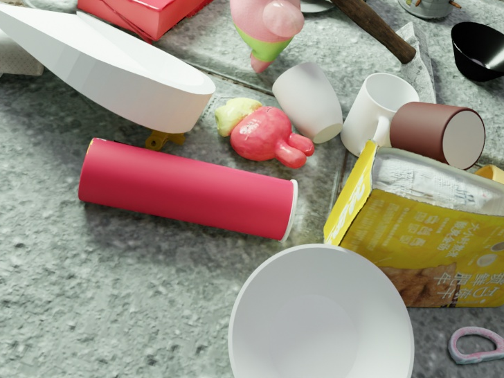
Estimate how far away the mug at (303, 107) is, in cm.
83.7
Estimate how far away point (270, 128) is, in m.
0.761
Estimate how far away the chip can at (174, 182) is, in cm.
67.7
